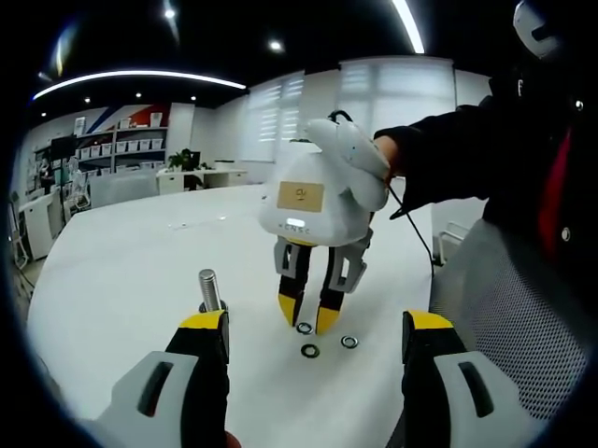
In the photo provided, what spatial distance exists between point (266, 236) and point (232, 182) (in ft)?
7.53

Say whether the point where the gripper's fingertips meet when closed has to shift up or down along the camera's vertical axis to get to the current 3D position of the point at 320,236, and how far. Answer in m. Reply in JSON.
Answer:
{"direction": "up", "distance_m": 0.054}

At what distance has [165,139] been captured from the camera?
3486 millimetres

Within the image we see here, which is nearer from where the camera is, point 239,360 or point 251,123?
point 239,360

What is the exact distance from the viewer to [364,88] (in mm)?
2125

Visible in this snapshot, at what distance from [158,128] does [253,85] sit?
247.0 cm

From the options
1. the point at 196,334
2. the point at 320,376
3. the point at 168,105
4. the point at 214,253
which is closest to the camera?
the point at 196,334

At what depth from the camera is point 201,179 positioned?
2.44 metres

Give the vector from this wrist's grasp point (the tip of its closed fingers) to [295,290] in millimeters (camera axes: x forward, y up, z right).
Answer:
(80, -6, -17)

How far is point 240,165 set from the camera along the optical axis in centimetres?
387.3

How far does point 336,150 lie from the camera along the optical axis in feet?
0.30

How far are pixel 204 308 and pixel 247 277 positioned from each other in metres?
0.11

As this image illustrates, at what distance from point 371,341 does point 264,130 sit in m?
3.87

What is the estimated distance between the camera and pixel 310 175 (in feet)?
0.34

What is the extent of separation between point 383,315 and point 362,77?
2.97 m

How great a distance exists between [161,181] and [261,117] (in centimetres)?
243.4

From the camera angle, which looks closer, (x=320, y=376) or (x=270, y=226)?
(x=270, y=226)

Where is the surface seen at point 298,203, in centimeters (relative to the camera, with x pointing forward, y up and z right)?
(10.5, 1.3, -0.5)

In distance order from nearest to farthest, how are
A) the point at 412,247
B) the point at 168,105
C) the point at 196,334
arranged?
the point at 196,334 → the point at 412,247 → the point at 168,105

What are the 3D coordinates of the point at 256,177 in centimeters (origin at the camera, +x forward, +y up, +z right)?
(362.5, 95.8, -100.1)

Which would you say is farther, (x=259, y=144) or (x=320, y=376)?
(x=259, y=144)

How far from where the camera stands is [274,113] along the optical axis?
318.3 cm

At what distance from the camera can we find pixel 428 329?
7.8 centimetres

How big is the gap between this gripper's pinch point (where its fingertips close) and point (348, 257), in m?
0.07

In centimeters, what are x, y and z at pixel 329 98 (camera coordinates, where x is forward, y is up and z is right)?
(246.6, 191.6, 30.9)

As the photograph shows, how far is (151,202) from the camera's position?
69.4 centimetres

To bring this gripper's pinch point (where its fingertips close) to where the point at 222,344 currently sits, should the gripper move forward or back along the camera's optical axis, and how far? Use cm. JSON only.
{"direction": "back", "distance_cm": 3.6}
